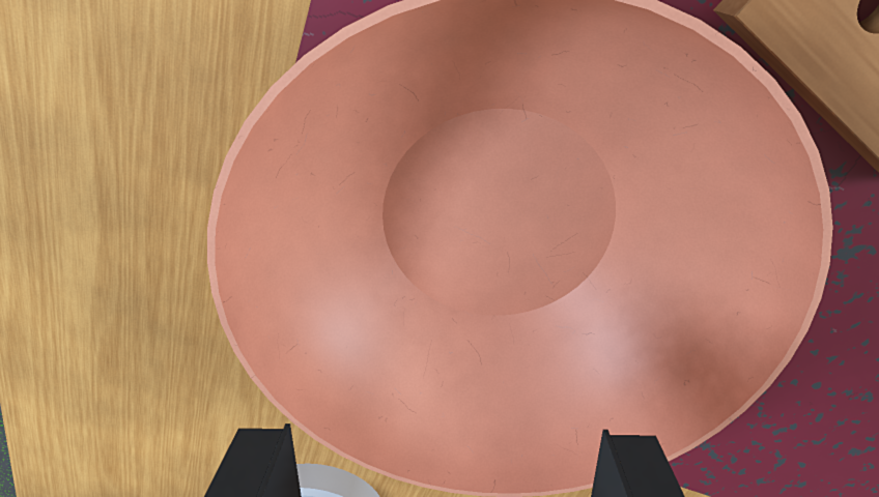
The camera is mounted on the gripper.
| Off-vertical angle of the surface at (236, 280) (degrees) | 14 |
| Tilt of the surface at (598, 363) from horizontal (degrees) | 47 |
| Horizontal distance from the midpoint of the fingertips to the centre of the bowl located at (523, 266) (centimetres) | 2.0 |
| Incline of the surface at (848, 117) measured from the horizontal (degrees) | 1 |
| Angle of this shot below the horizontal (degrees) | 59 |
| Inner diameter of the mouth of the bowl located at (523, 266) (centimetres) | 20.1 |
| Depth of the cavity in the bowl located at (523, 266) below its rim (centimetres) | 6.6 |
